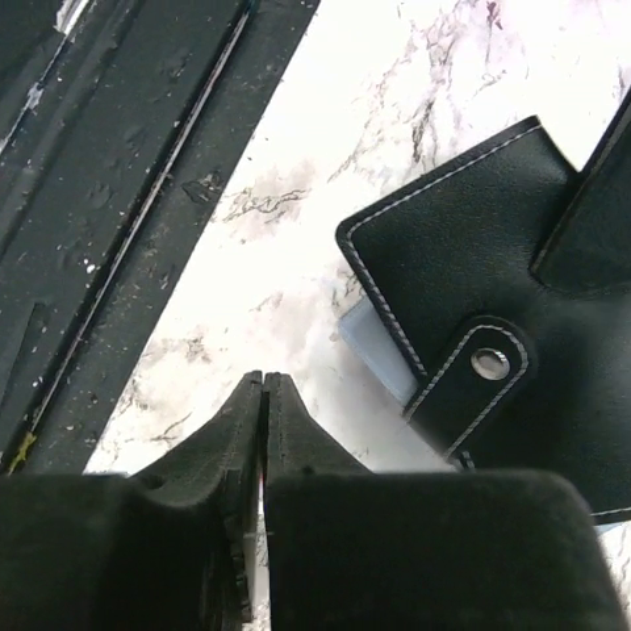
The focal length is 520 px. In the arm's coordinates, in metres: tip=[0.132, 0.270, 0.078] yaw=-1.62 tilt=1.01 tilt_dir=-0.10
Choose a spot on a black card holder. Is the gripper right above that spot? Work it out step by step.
Black card holder: at (581, 387)
Going straight down, the gripper lands at: (265, 387)
Gap right in the picture ≈ 0.078 m
Gap up in the picture ≈ -0.001 m
Picture right, in the arm's axes = (cos(yaw), sin(yaw)) = (cos(-1.62), sin(-1.62)) = (-0.049, -0.999)
Picture up, in the arm's axes = (-sin(yaw), cos(yaw)) = (0.999, -0.049)
Move = gap right × picture right + gap up × picture up = 0.078 × (-0.049, -0.999) + (-0.001) × (0.999, -0.049) = (-0.005, -0.078) m
New position = tip + move = (0.132, 0.270) + (-0.005, -0.078) = (0.127, 0.192) m
Length of the move = √((-0.005)² + (-0.078)²) = 0.078 m
Lined up (within 0.02 m)? 0.078 ≥ 0.02, so no
